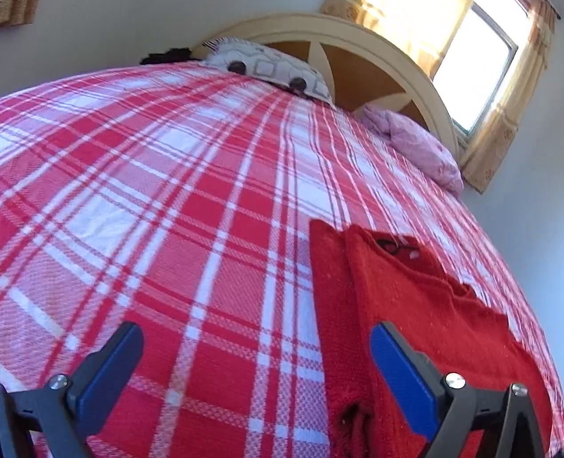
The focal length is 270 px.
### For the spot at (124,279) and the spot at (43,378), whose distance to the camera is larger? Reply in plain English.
the spot at (124,279)

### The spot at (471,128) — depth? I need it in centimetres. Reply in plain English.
138.0 cm or so.

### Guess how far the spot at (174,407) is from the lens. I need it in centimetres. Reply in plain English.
I'd estimate 9.0 cm.

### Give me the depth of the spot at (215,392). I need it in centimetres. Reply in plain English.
It's about 10.4 cm away.

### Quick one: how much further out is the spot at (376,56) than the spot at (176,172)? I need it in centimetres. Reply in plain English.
About 96.6 cm further away.

